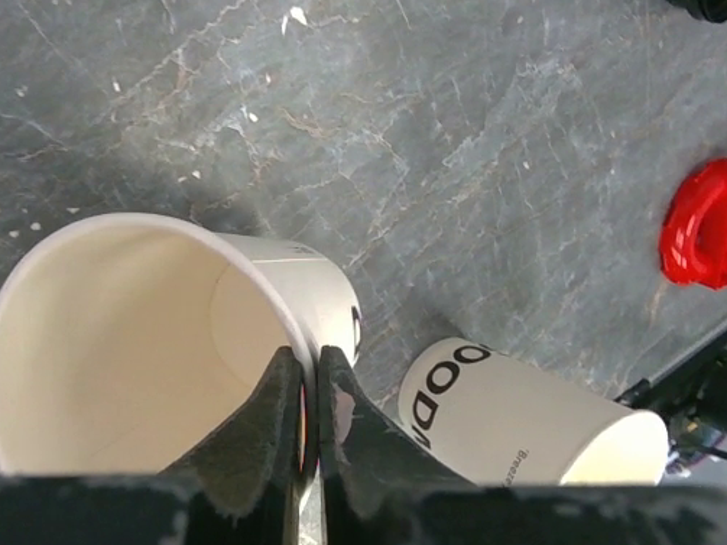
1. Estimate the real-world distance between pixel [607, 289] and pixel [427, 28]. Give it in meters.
Approx. 0.240 meters
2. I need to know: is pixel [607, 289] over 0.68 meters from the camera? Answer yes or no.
No
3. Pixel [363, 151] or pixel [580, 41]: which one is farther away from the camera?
Pixel [580, 41]
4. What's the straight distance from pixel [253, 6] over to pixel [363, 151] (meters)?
Approx. 0.078 meters
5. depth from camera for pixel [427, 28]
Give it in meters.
Approx. 0.276 meters
